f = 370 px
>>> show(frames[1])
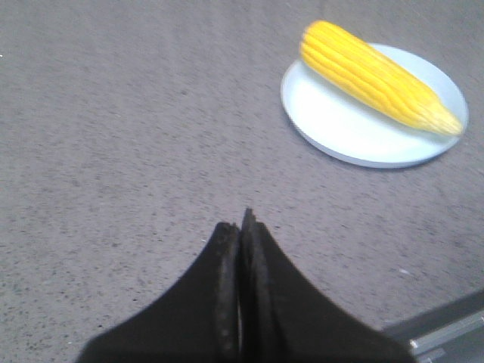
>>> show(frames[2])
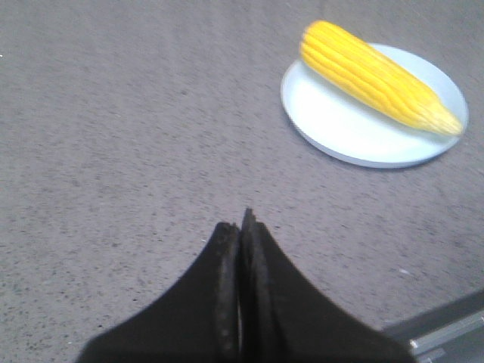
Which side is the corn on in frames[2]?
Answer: Right.
